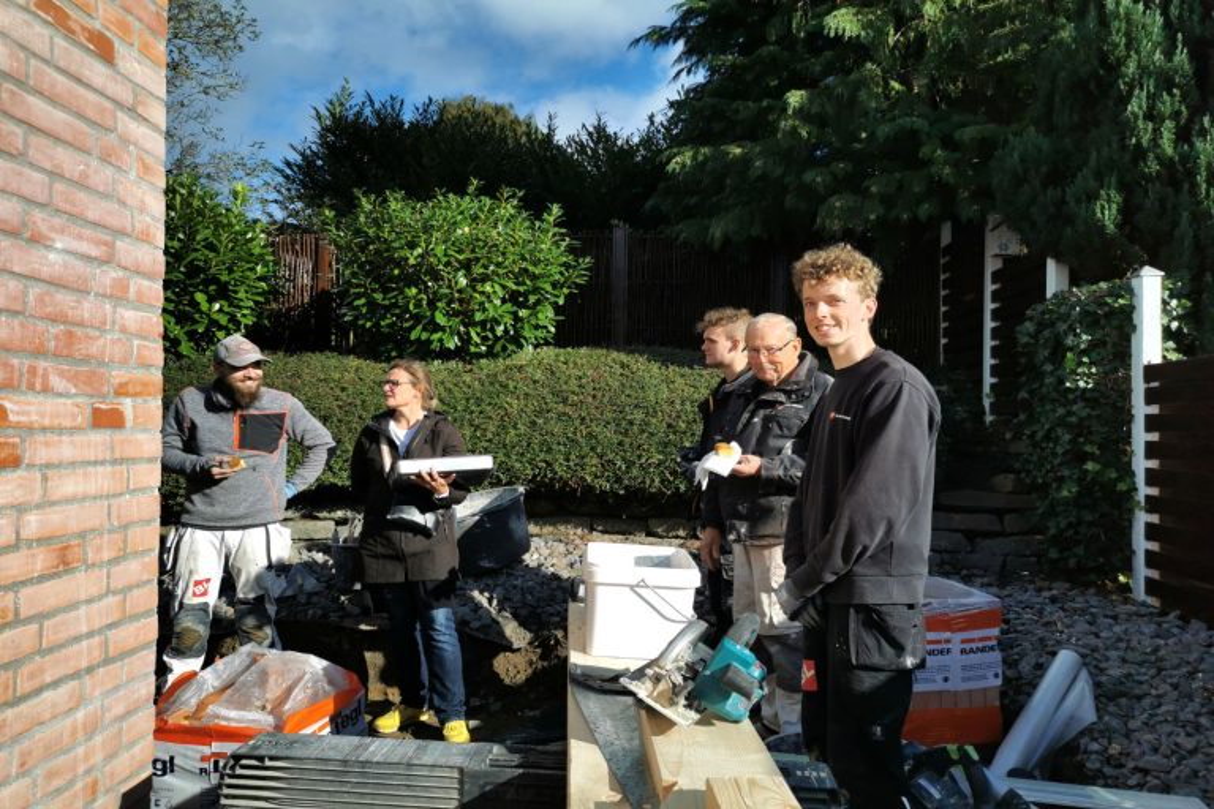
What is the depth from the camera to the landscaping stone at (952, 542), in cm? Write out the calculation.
Edge pixels: (931, 541), (968, 542)
Real span parallel to the image plane ≈ 29.9 cm
Span in pixels = sqrt((968 - 931)^2 + (542 - 541)^2) = 37 px
Focal length ≈ 920 px
Depth = focal length * real span / span in pixels = 920 * 29.9 / 37 = 743.5 cm
